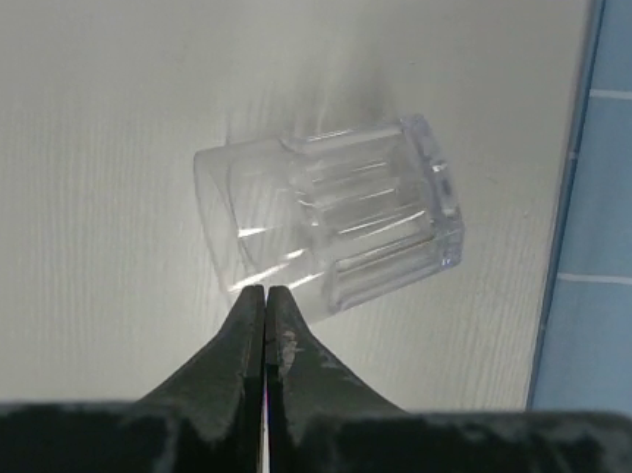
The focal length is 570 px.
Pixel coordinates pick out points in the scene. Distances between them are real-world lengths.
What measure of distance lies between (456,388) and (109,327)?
0.180 meters

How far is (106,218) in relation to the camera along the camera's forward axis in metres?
0.281

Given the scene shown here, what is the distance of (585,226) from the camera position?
0.266 meters

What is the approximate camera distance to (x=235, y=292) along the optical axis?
0.906ft

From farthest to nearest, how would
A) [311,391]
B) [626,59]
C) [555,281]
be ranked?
1. [555,281]
2. [626,59]
3. [311,391]

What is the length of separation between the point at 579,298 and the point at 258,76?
0.180 meters

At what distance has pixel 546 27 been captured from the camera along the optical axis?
9.78 inches

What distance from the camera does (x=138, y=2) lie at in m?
0.256

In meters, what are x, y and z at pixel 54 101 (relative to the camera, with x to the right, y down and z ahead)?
(-0.128, -0.066, 0.269)

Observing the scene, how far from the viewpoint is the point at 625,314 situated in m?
0.274

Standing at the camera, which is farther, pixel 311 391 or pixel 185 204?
pixel 185 204

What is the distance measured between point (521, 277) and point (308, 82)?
0.134m

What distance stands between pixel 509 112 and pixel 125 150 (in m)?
0.179

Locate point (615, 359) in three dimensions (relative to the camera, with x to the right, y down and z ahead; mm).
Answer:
(140, 58, 279)

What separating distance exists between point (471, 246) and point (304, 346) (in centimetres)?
18.6

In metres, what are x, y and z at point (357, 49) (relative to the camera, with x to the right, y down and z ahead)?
(0.018, -0.084, 0.255)

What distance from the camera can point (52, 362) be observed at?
0.993 ft

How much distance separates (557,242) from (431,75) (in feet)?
0.312

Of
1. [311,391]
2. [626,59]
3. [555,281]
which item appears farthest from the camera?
[555,281]

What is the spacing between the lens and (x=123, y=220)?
0.281 m

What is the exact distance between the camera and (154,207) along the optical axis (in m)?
0.278

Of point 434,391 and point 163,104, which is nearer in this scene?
point 163,104
